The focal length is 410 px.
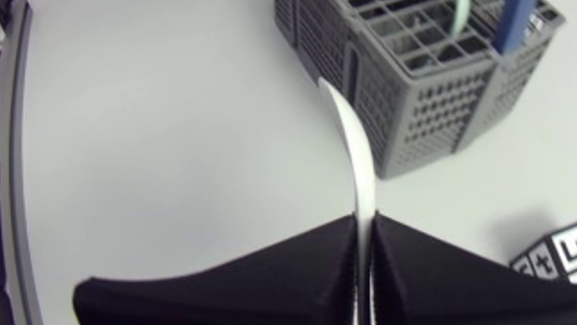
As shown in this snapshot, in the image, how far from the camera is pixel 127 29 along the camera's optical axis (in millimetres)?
418

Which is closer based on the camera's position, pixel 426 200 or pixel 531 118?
pixel 426 200

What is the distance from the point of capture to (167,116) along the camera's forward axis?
13.85 inches

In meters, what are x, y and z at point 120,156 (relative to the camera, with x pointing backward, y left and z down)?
(-0.333, 0.147, -0.002)

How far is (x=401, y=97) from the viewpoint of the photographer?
219 millimetres

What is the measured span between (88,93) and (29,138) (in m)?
0.08

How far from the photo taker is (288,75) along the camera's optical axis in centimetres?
36.7

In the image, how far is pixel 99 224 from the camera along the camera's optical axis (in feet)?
0.99

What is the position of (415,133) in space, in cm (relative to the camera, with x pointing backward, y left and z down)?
(-25.3, -8.2, -1.9)

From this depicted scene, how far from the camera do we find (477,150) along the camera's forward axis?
0.31 m

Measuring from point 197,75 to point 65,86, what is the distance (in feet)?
0.51

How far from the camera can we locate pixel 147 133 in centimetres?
34.4

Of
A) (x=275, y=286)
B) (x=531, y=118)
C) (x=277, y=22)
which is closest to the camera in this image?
(x=275, y=286)

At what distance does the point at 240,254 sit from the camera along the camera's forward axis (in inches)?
11.22

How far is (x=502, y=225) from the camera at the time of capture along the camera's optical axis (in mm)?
277

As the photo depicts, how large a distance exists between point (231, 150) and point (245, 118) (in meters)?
0.03

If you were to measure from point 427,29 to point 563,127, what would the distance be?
0.20m

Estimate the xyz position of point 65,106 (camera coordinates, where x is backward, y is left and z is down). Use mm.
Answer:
(-367, 230, -49)

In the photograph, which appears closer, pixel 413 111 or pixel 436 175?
pixel 413 111

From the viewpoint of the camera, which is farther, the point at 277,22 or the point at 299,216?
the point at 277,22

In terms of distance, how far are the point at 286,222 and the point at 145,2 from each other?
0.32 m

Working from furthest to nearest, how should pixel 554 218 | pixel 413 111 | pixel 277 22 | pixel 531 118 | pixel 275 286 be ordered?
pixel 277 22 > pixel 531 118 > pixel 554 218 > pixel 413 111 > pixel 275 286

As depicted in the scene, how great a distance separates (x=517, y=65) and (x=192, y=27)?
1.059 feet
